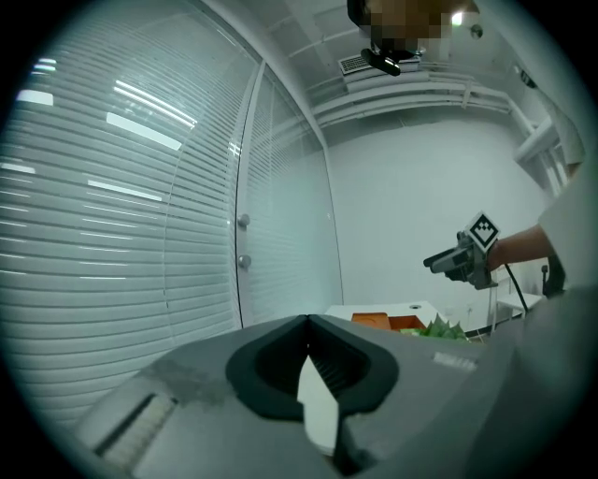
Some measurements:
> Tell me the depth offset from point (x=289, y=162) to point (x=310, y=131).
Something like 42.5 cm.
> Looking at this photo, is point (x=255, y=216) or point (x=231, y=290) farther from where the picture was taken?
Point (x=255, y=216) is further.
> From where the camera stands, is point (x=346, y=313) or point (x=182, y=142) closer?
Point (x=182, y=142) sits closer.
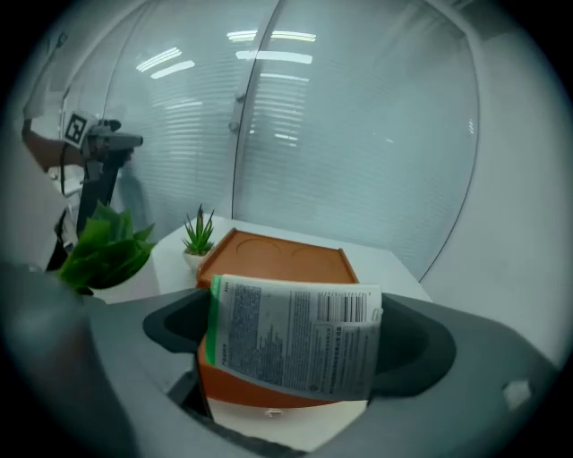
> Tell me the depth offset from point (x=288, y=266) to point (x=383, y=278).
Something like 17.0 cm.
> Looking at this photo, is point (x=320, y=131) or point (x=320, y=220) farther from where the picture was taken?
Point (x=320, y=220) is further.
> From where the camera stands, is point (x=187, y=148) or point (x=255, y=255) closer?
Point (x=255, y=255) sits closer.
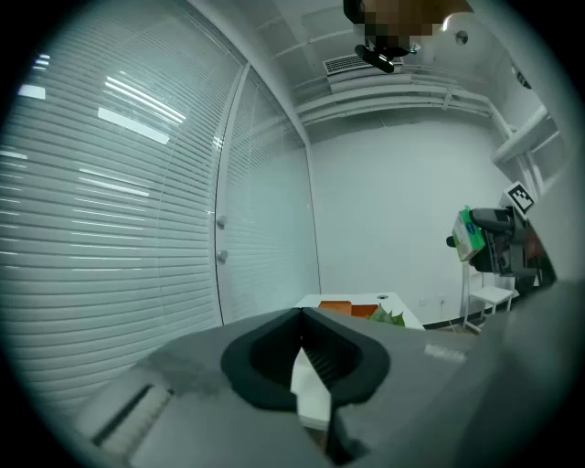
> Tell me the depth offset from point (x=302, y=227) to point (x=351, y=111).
Something like 15.3 cm.
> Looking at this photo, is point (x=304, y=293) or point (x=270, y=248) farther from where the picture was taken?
Point (x=304, y=293) is further.
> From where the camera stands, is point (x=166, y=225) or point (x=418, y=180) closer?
Point (x=166, y=225) sits closer.
